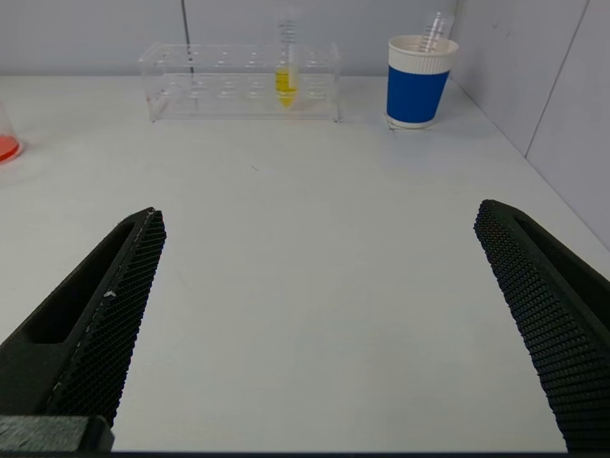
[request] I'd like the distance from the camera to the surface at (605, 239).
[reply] 342 mm
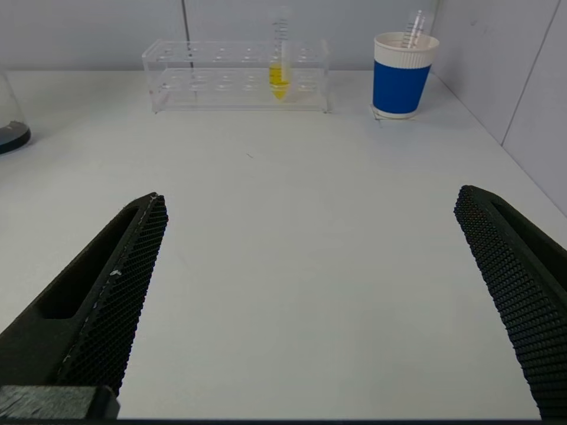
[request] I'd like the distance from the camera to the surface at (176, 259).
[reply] 302 mm
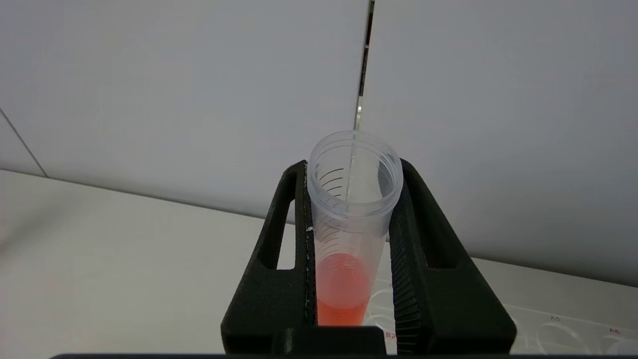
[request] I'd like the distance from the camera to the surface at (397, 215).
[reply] 103 mm
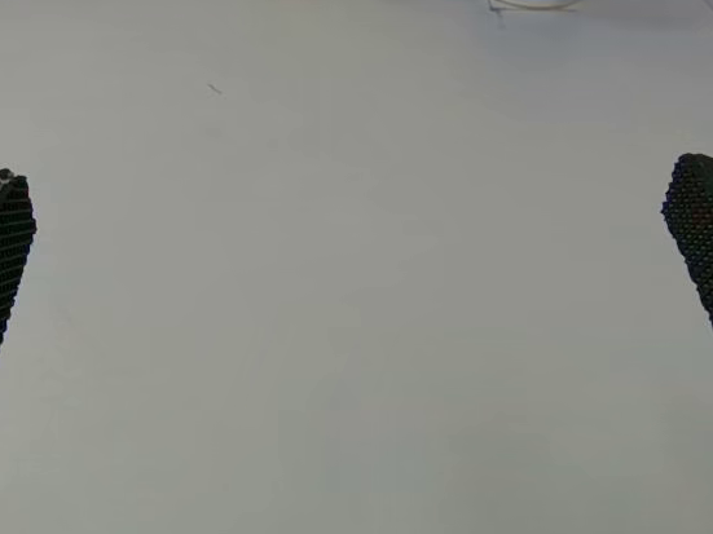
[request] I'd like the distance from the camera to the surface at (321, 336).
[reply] 297 mm
